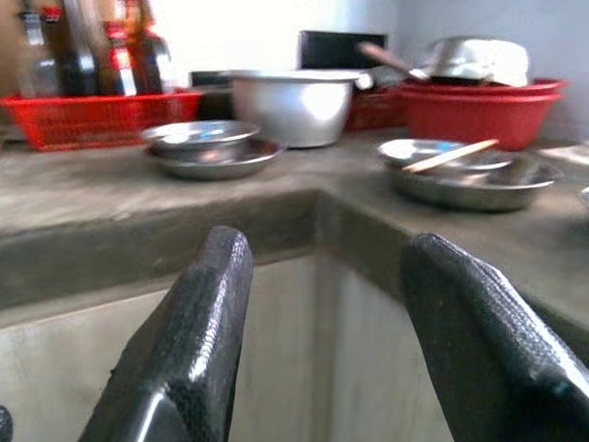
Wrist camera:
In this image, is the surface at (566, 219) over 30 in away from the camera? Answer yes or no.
no

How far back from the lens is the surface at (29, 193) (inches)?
Approximately 18 in.

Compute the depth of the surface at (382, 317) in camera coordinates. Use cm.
46 cm.

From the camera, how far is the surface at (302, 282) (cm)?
Approximately 54 cm.

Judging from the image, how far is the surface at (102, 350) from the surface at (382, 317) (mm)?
Somewhere around 312 mm.

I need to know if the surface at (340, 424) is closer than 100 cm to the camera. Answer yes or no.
yes

